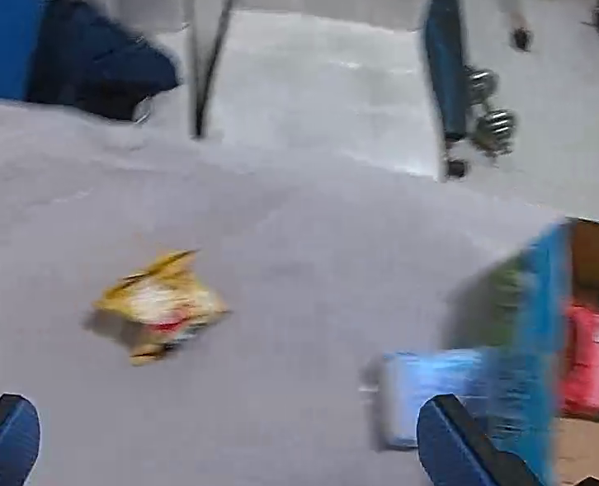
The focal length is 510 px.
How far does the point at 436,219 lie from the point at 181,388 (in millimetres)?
259

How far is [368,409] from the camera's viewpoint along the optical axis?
1.213ft

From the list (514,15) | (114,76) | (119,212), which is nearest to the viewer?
(119,212)

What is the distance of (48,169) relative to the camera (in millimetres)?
401

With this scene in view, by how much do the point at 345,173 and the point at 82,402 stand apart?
0.945 ft

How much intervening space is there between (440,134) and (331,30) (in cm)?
29.4

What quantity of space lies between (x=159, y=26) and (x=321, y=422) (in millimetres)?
775

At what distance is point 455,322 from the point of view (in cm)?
40.8

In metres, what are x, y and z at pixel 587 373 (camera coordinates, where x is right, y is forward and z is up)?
(0.251, 0.375, -0.108)

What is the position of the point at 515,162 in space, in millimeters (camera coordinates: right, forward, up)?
(638, 1384, 231)

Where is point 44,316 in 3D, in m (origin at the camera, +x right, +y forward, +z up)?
(-0.194, 0.351, -0.057)

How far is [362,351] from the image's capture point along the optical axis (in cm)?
38.7

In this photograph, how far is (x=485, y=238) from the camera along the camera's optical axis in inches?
17.44

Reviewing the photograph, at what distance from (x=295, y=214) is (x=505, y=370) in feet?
0.691

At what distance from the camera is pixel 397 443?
1.189 ft

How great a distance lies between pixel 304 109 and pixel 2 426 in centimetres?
79.7

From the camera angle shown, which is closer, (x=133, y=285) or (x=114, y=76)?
(x=133, y=285)

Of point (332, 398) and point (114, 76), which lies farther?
point (114, 76)

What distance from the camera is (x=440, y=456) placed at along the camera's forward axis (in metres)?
0.105

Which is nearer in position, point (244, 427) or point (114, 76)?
point (244, 427)

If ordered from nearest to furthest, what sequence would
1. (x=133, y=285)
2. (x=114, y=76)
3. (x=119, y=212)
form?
1. (x=133, y=285)
2. (x=119, y=212)
3. (x=114, y=76)

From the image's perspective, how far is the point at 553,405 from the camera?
0.294m

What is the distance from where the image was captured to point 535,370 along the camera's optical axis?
319 mm
